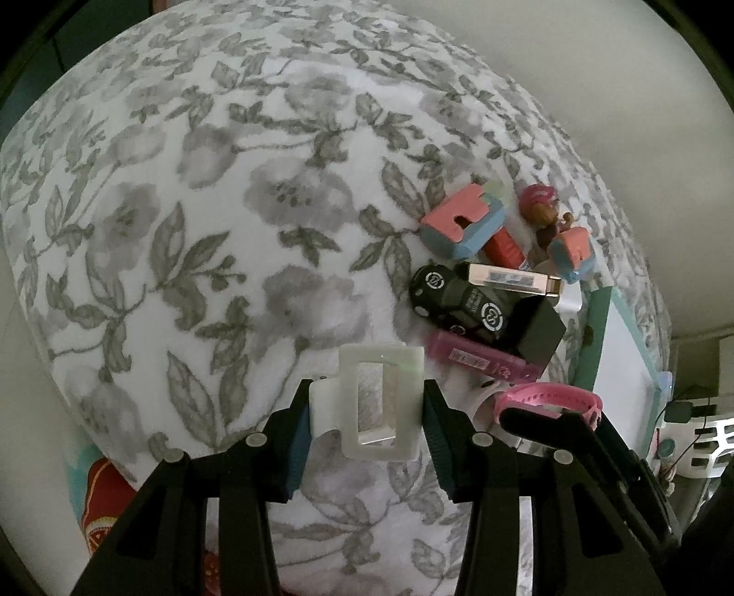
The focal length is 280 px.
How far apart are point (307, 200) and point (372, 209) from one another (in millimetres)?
45

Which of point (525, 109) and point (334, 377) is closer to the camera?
point (334, 377)

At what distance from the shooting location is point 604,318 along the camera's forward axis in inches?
8.32

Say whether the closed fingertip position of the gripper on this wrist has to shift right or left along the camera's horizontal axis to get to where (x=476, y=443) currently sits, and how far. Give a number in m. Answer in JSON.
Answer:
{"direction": "right", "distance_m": 0.033}

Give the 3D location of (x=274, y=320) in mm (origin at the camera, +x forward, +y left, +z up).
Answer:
(154, 52, -3)

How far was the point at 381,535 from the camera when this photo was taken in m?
0.148

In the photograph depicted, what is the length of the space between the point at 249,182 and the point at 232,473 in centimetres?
17.0

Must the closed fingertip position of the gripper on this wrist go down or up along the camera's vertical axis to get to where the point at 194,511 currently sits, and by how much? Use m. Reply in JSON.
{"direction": "down", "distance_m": 0.019}

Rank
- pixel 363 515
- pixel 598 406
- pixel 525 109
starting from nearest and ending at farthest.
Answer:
pixel 598 406 < pixel 363 515 < pixel 525 109

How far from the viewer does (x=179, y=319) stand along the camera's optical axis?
137 mm

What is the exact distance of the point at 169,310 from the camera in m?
0.136

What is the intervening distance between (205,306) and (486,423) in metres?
0.204

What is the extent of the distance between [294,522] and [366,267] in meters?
0.167

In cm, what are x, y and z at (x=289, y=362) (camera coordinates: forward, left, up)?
(15.2, 4.3, -2.6)

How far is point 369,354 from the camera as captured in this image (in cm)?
11.7

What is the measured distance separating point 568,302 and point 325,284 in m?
0.201

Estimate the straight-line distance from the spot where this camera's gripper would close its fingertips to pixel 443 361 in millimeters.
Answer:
60

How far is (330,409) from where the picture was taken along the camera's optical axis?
0.111 metres

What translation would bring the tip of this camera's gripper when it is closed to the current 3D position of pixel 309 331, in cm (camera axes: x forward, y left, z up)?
(2.8, 3.2, 2.5)

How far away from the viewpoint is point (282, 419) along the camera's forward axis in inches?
3.46

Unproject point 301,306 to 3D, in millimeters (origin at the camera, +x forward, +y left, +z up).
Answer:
(159, 37, 5)

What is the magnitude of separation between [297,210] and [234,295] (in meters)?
0.067

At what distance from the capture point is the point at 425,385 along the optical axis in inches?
4.47

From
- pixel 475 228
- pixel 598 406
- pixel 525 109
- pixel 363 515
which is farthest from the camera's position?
pixel 525 109

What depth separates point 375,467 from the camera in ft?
0.510

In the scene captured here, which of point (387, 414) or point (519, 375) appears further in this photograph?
point (519, 375)

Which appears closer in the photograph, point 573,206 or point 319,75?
point 319,75
